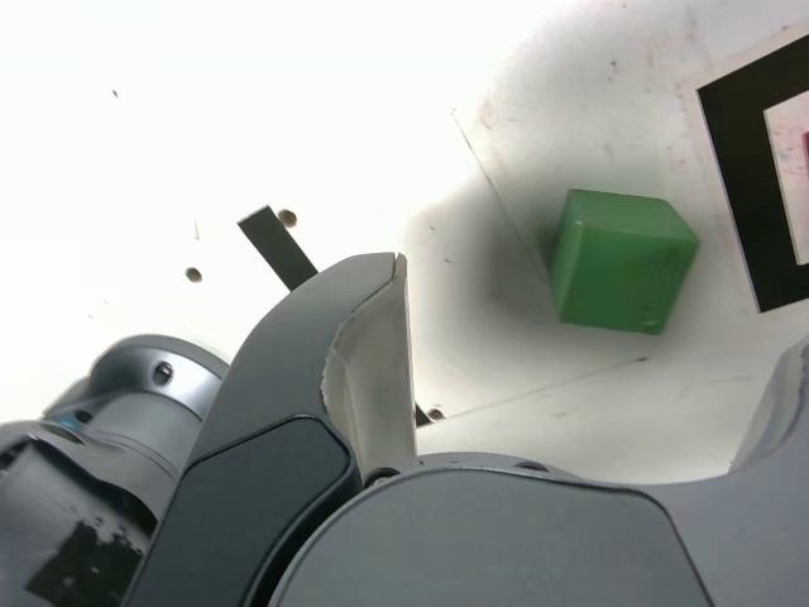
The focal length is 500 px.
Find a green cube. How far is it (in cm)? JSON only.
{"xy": [625, 249], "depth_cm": 17.0}
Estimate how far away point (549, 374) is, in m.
0.25
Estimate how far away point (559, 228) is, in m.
0.21
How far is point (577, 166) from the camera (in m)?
0.20
